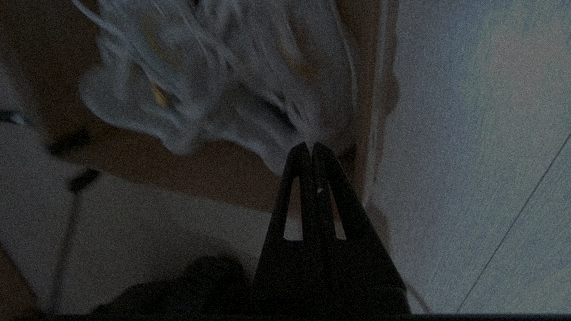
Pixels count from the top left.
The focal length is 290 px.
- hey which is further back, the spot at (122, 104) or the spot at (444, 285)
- The spot at (444, 285).
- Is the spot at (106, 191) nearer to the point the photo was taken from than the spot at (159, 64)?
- No.
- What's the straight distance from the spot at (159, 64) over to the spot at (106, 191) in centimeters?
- Roughly 46.0 centimeters.
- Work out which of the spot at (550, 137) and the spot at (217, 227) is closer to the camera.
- The spot at (550, 137).
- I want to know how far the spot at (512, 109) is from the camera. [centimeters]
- Roughly 22.6 centimeters.
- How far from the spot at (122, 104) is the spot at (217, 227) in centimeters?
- Roughly 26.3 centimeters.
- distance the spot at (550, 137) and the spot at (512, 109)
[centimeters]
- Roughly 3.7 centimeters.
